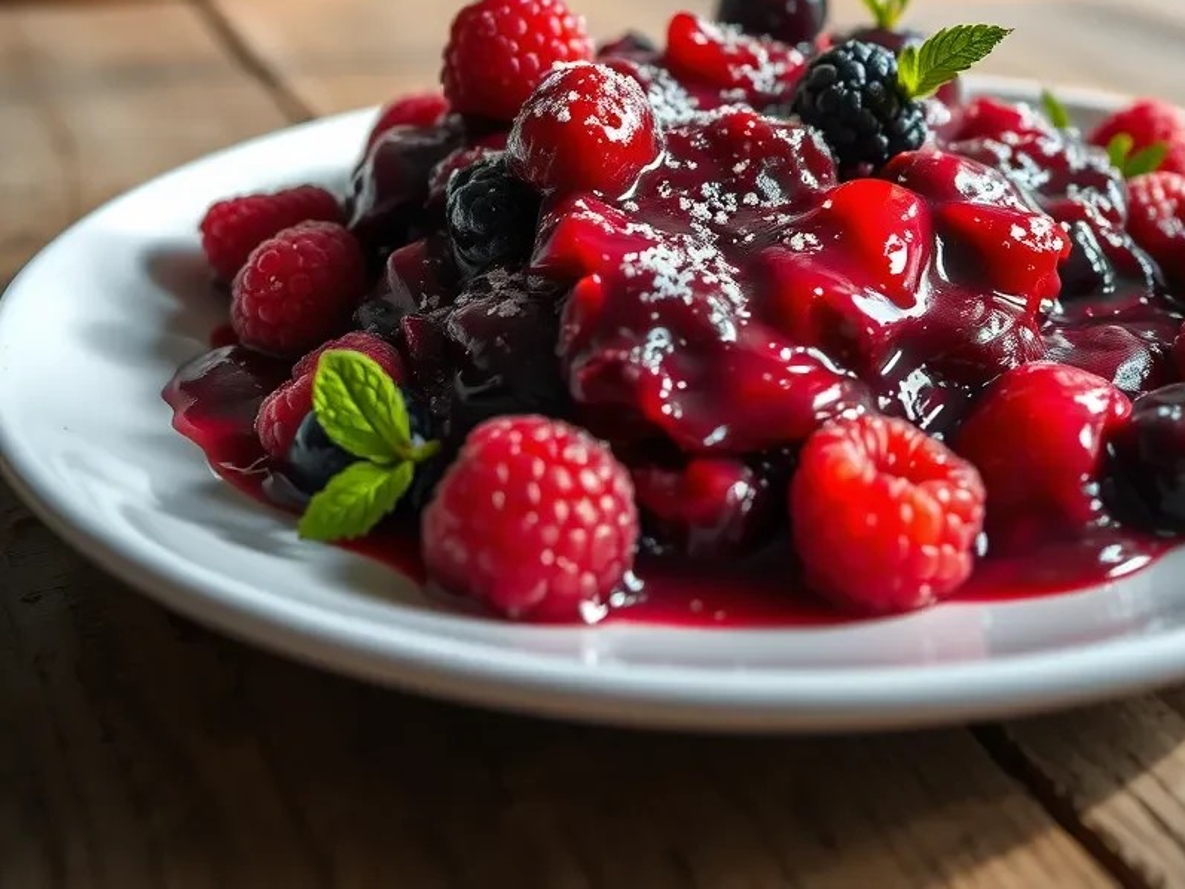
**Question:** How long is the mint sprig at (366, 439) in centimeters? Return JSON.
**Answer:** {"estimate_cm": 2.1}

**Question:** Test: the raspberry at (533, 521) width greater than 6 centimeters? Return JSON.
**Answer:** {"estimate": false}

